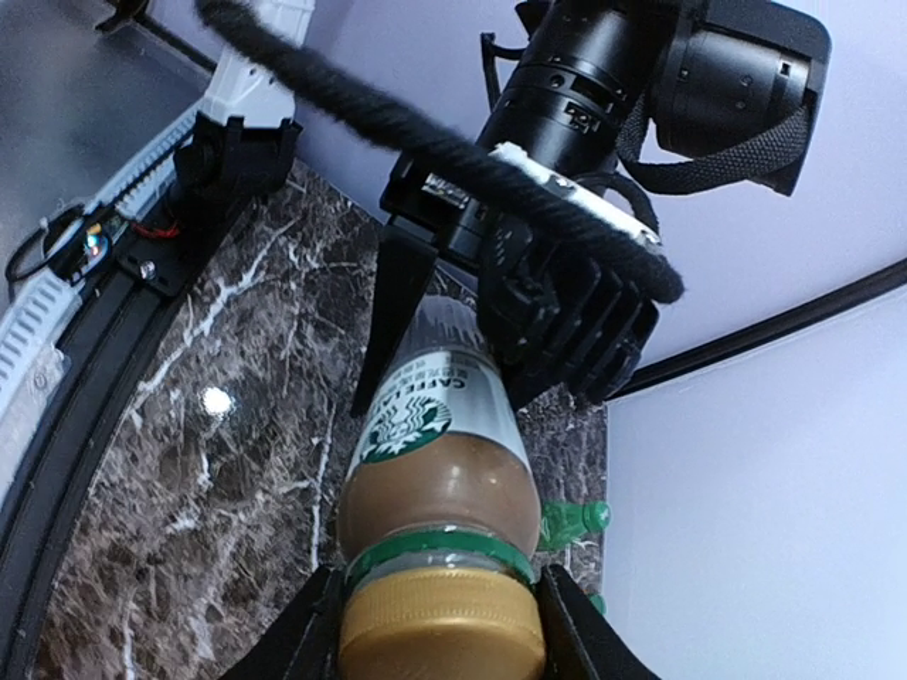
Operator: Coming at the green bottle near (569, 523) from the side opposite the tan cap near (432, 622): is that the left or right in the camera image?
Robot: right
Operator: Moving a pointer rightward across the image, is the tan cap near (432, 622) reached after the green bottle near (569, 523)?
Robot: no
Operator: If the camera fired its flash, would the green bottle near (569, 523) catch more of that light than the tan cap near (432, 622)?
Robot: no
